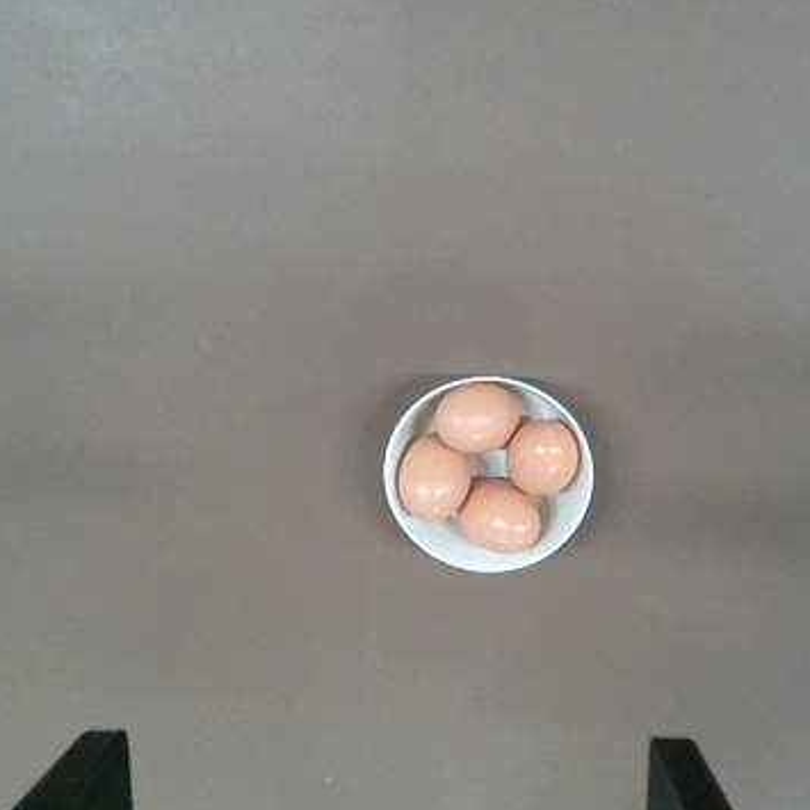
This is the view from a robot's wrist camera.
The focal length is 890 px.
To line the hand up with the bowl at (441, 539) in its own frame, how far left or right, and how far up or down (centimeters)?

Right: 0.6 cm / down: 4.4 cm

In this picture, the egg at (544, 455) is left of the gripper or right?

Right

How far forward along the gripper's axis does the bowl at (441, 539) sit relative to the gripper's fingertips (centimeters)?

35.8 cm

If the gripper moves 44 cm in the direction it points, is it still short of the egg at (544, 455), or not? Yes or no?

No

